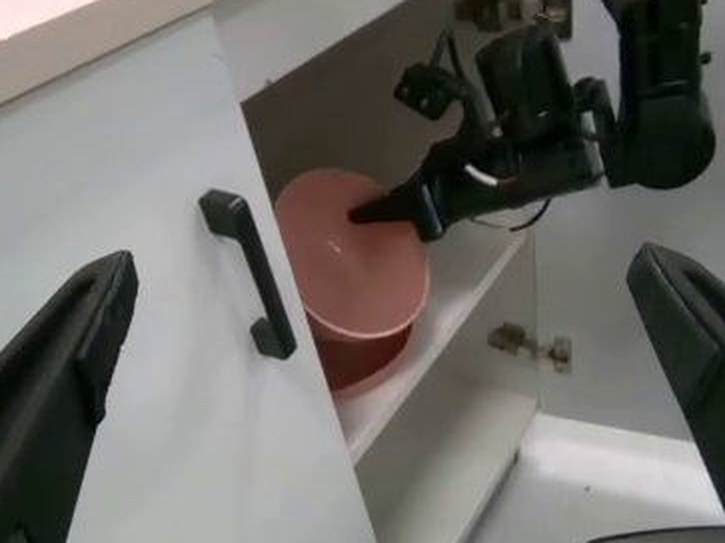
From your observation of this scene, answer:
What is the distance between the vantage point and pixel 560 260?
2.494ft

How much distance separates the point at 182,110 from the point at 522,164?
255 millimetres

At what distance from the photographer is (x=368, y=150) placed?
2.648ft

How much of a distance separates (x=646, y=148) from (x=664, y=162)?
0.050ft

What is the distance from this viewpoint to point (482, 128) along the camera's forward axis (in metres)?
0.476

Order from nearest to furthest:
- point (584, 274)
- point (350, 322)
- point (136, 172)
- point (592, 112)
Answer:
point (136, 172), point (592, 112), point (350, 322), point (584, 274)

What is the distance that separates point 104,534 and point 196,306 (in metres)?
0.118

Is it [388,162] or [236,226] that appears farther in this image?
[388,162]

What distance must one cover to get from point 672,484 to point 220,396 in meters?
0.785

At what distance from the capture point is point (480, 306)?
848 mm

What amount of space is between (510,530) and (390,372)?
1.420 ft

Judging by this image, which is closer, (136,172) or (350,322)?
(136,172)

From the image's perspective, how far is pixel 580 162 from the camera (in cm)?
45.5

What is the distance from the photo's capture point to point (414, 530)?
2.514 ft

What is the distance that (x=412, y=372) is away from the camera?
1.936 ft

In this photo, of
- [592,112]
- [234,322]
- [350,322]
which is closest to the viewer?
[234,322]

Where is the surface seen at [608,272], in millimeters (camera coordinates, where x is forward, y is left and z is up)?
(745, -274, -2)

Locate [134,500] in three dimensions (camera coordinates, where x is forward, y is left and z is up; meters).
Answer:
(0.313, 0.113, -0.113)

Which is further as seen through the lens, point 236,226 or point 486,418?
point 486,418

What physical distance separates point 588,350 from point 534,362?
0.073 m

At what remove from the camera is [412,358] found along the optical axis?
0.602m

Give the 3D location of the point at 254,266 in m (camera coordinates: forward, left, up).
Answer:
(0.341, 0.057, 0.002)

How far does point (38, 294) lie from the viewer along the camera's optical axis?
0.257 metres
